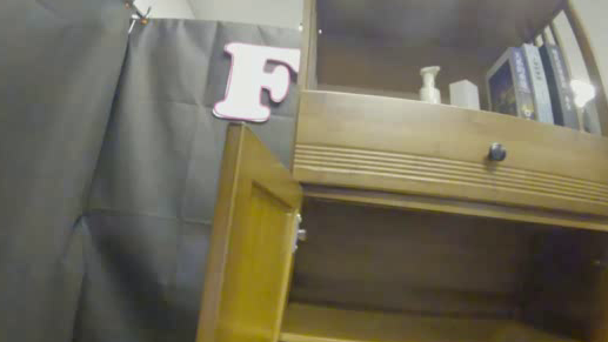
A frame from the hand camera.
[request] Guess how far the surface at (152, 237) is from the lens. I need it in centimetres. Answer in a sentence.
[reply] The depth of the surface at (152, 237) is 91.0 centimetres.
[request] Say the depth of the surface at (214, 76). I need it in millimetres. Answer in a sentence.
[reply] The estimated depth of the surface at (214, 76) from the camera is 1059 millimetres.
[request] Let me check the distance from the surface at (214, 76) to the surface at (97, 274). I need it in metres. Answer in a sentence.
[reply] The estimated distance from the surface at (97, 274) to the surface at (214, 76) is 0.734 metres.
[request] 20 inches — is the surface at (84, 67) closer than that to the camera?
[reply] No.
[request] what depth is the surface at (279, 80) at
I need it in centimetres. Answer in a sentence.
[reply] The camera sees the surface at (279, 80) at a depth of 106.6 centimetres.
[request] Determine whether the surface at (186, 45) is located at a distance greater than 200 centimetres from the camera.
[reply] No.
